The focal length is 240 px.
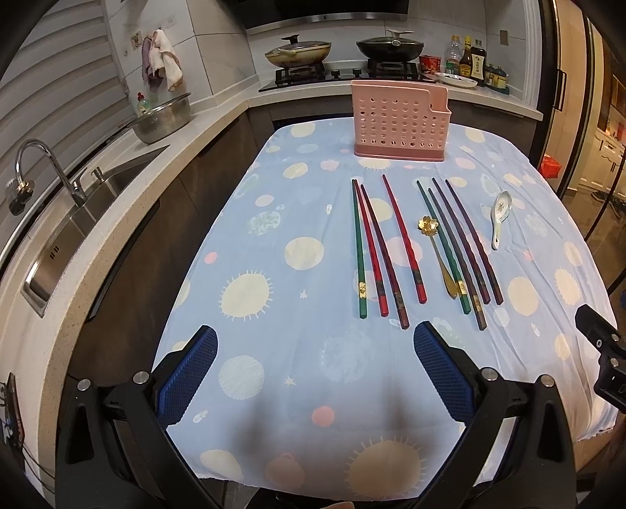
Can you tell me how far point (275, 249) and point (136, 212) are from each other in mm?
312

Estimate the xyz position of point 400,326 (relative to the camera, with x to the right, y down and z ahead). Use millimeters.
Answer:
(86, 71, 219)

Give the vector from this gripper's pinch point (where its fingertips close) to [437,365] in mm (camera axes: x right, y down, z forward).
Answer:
(52, 12, -47)

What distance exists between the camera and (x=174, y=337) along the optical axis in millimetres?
241

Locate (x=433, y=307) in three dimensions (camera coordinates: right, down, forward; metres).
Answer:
(0.126, 0.056, 0.226)

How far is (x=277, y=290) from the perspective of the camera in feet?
0.877

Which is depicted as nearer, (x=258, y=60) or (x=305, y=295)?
(x=305, y=295)

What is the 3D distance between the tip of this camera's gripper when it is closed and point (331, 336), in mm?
105

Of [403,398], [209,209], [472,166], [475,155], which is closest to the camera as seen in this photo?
[403,398]

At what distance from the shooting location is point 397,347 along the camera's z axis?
206 mm

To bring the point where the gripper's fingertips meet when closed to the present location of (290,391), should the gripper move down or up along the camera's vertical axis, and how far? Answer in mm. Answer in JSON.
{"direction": "down", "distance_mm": 89}

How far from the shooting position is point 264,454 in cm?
15.3

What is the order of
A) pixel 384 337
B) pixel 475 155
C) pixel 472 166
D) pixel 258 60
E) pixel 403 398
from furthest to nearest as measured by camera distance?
pixel 258 60
pixel 475 155
pixel 472 166
pixel 384 337
pixel 403 398

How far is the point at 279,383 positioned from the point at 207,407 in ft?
0.262

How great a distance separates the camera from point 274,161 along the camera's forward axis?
46.9 centimetres

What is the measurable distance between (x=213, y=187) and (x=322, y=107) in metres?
0.520

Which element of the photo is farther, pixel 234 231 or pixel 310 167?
pixel 310 167

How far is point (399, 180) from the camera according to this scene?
14.66 inches

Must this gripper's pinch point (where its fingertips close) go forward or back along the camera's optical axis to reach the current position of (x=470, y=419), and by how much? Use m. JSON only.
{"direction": "back", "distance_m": 0.079}

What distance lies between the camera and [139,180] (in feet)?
1.426

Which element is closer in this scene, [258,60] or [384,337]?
[384,337]

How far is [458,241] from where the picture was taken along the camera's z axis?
27.6cm

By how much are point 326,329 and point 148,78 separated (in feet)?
3.810

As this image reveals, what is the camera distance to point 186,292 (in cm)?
28.3

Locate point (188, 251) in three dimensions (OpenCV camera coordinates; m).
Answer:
(-0.326, -0.007, 0.568)

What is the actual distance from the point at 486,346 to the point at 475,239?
149mm

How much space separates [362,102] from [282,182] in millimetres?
205
